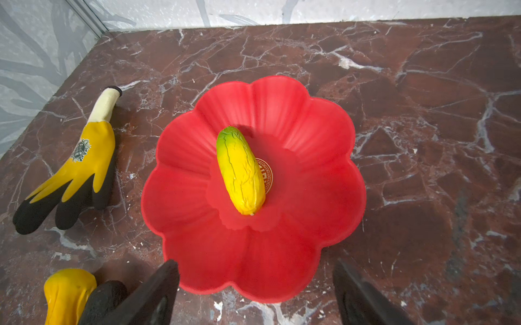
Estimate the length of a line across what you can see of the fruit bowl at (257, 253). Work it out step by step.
Actual size ≈ 23.8 cm
Edge pixels: (172, 121), (321, 248)
Apparent size = √((321 − 172)² + (248 − 121)²) = 196 px
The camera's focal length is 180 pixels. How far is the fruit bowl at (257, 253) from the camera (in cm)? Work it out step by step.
Depth = focal length × actual size / apparent size = 180 × 23.8 / 196 = 21.9 cm
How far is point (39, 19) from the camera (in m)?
0.48
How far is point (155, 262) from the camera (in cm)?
24.0
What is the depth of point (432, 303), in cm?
16.9
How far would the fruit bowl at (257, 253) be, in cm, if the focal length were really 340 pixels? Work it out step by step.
Depth = focal length × actual size / apparent size = 340 × 23.8 / 196 = 41.3 cm
